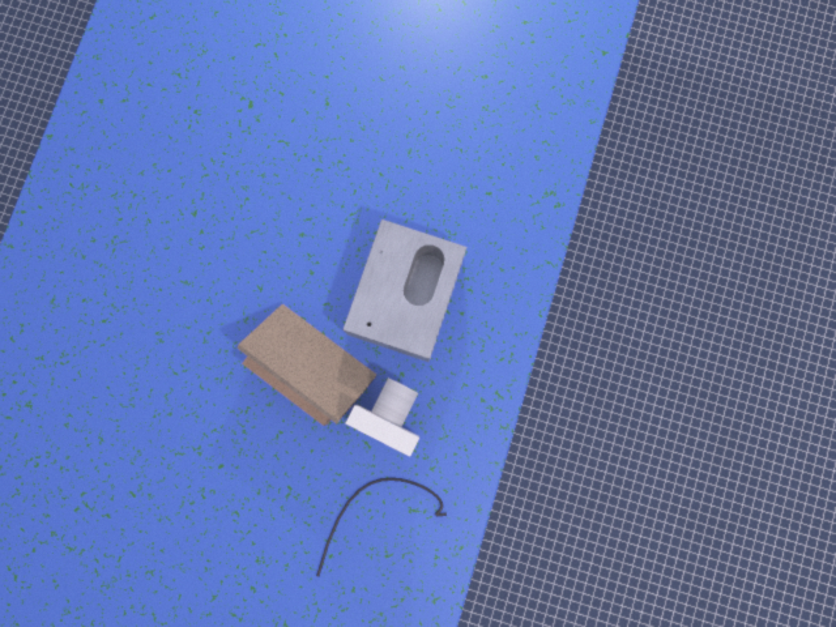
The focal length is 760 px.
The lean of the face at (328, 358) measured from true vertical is 54 degrees.
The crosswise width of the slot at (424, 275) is 4 cm.
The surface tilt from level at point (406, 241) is 0 degrees.
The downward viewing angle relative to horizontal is 82 degrees.
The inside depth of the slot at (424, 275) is 6 cm.
